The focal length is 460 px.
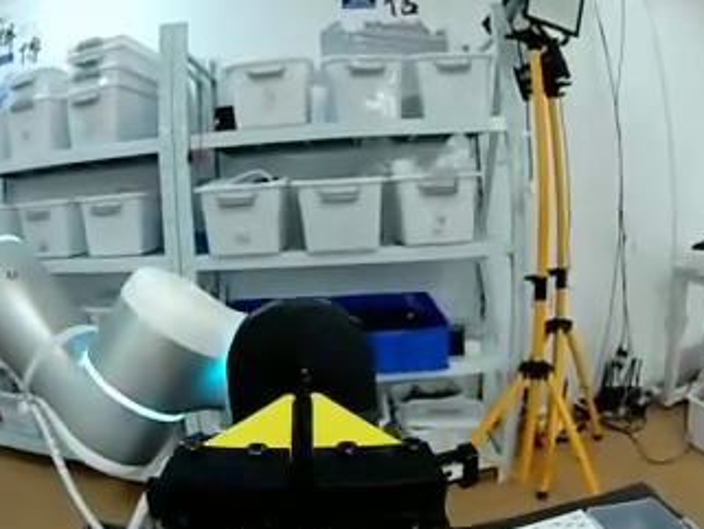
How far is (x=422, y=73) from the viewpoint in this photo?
148.2cm

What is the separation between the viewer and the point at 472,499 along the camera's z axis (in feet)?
5.139

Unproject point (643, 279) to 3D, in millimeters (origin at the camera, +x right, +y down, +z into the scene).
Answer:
(1598, 110, 2166)

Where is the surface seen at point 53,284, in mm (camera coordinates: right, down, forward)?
(-271, 22, 360)

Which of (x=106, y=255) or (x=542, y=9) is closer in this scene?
(x=542, y=9)

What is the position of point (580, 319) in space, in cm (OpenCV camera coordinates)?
(116.7, 29.2, 215.1)

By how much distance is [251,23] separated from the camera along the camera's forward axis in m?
1.920

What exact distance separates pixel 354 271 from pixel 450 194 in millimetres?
743

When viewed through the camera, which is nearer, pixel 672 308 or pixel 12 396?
pixel 12 396

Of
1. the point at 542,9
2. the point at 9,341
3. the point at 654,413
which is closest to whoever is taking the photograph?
the point at 9,341

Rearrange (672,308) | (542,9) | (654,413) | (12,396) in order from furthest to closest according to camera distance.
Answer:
(672,308), (654,413), (12,396), (542,9)

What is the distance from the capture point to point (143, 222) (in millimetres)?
1564

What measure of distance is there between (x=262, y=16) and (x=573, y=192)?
67.52 inches

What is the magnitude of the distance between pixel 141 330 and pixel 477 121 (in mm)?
1409

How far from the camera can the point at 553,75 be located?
1484mm

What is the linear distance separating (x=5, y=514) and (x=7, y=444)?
50.6cm

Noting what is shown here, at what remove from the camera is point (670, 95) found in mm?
2048

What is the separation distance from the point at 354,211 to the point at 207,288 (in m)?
0.711

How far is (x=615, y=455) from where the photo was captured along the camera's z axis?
168.6 centimetres

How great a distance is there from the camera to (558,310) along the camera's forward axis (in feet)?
5.592

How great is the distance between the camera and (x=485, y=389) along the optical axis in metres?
2.007

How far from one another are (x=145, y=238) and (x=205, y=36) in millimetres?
1043

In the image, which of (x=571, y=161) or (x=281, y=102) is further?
(x=571, y=161)
